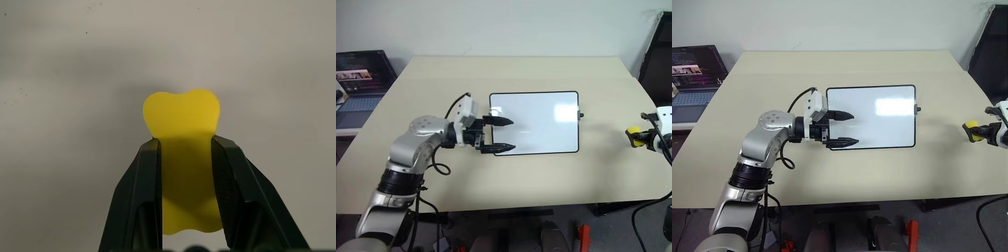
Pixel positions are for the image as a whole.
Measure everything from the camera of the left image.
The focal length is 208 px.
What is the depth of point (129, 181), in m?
0.068
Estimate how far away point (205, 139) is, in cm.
9.4
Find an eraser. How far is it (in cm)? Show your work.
Position in the image: (181, 120)
Opposite edges: (180, 93), (188, 229)
Size in pixels = √((188 - 180)² + (229 - 93)²) = 136 px
Physical size ≈ 6.0 cm
Depth = focal length · physical size / size in pixels = 208 · 6.0 / 136 = 9.2 cm
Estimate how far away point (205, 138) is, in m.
0.094
